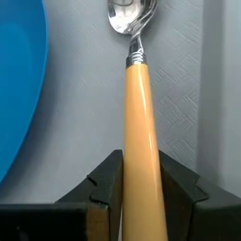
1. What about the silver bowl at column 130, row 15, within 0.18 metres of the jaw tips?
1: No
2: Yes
2
